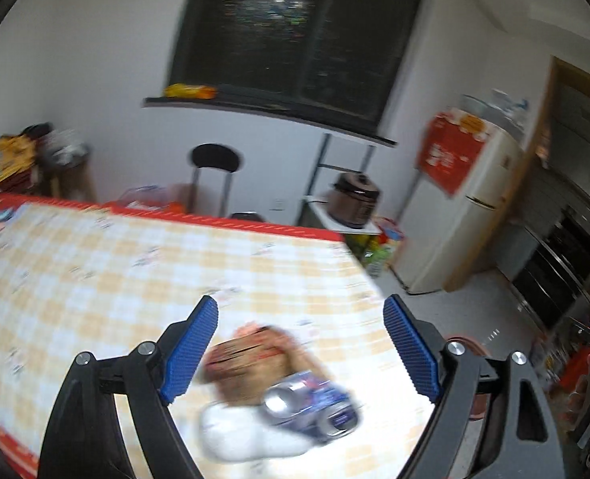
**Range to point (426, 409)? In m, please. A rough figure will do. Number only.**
0.29

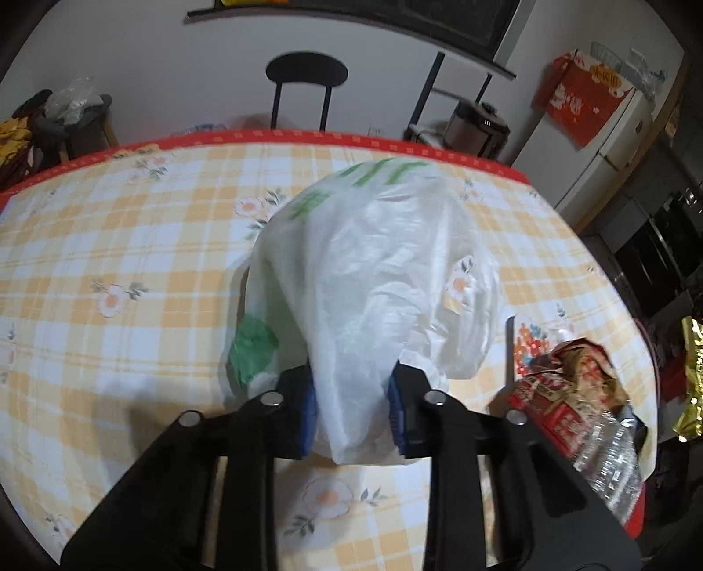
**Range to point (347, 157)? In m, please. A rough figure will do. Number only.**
0.32

